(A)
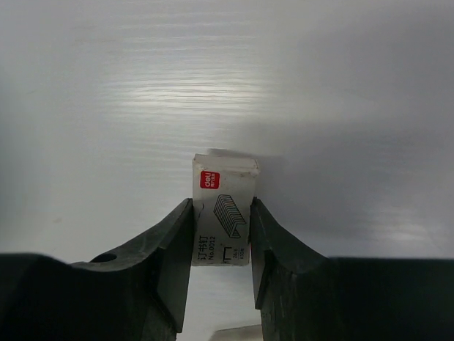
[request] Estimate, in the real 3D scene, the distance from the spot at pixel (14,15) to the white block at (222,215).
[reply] 0.152 metres.
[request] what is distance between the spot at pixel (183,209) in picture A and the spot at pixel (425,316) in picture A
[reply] 0.102 metres.
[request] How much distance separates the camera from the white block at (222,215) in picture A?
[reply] 0.132 metres.
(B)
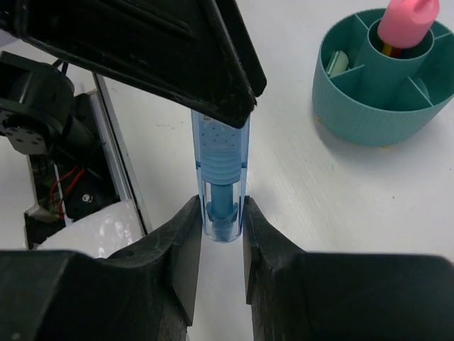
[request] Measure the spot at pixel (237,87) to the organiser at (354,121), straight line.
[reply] 0.237 metres.
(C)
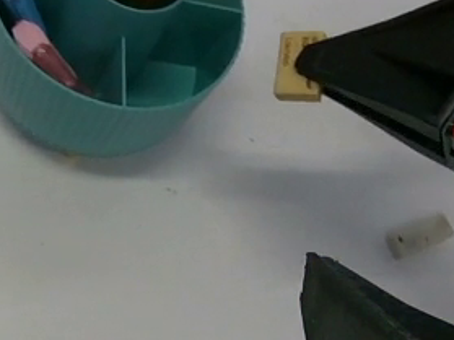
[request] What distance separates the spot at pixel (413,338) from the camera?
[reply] 0.094 metres.
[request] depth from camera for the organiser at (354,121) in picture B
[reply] 0.299 metres.
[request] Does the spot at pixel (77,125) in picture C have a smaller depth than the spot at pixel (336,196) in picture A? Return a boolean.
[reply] False
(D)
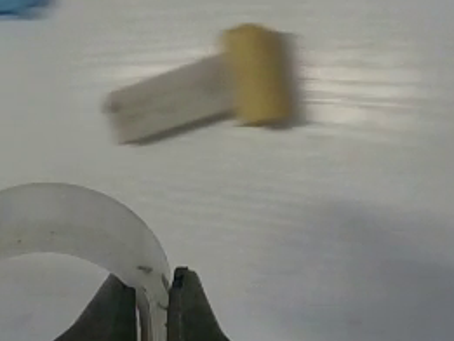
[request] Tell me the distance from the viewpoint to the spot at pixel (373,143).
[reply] 0.230 metres.
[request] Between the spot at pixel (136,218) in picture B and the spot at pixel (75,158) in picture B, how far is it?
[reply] 0.118 metres.
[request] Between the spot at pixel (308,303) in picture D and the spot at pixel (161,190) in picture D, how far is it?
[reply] 0.070 metres.
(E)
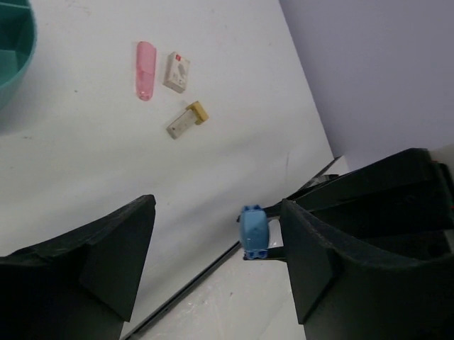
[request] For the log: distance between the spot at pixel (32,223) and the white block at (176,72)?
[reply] 0.273 metres.
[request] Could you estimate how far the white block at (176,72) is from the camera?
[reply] 0.415 metres.
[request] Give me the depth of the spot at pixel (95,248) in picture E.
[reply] 0.086 metres.
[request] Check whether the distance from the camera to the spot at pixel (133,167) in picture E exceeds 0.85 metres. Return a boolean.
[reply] False
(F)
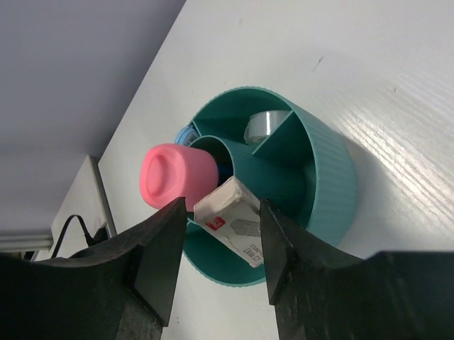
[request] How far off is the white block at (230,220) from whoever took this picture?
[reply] 0.148 metres.
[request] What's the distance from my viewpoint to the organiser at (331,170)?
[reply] 0.171 metres.
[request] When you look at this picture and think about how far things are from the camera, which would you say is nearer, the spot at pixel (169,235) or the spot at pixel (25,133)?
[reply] The spot at pixel (169,235).
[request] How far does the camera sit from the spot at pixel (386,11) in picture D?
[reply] 0.226 metres.
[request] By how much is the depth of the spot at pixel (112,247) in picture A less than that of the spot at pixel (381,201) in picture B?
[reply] 0.146 metres.
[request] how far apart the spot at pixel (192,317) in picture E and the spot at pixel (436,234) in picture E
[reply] 0.314 metres.
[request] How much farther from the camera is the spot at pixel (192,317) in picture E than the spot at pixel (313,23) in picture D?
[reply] 0.132 metres.
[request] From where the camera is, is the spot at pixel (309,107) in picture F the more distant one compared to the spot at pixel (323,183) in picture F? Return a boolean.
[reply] True
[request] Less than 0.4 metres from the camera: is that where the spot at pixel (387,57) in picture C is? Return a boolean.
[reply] True
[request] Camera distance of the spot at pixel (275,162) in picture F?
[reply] 0.210 metres.
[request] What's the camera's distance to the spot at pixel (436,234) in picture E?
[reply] 0.150 metres.
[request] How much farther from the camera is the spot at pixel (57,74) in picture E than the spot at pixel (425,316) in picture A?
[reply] 0.281 metres.
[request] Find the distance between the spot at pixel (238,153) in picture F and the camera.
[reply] 0.182 metres.
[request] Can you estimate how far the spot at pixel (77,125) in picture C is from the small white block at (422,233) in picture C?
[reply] 0.277 metres.
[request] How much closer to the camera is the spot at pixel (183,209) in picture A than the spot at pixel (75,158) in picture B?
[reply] 0.243 metres.
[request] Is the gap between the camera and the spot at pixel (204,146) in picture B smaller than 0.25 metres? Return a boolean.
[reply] True
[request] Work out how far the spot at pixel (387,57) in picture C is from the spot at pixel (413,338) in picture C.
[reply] 0.210 metres.
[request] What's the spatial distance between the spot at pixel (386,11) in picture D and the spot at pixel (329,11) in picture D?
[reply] 0.019 metres.
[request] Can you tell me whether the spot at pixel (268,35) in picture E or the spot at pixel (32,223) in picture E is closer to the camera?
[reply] The spot at pixel (32,223) in picture E.
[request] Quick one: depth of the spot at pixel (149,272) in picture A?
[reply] 0.065 metres.
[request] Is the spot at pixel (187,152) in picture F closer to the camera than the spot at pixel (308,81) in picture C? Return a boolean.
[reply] True
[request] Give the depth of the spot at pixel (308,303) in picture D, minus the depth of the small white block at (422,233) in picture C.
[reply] -0.249 metres.
